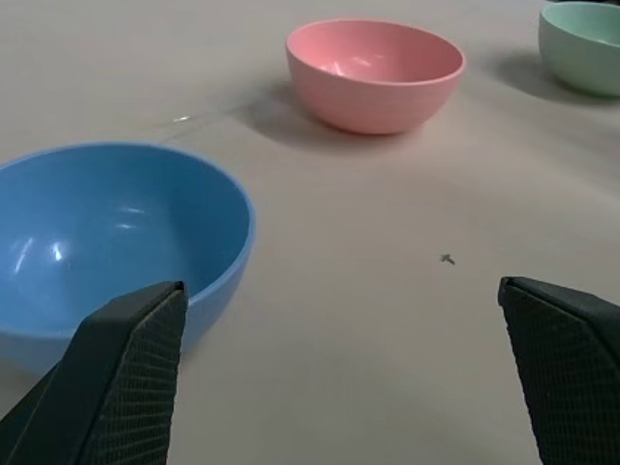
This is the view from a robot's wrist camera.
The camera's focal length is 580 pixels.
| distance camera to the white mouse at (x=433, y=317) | not found |
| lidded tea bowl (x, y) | not in frame |
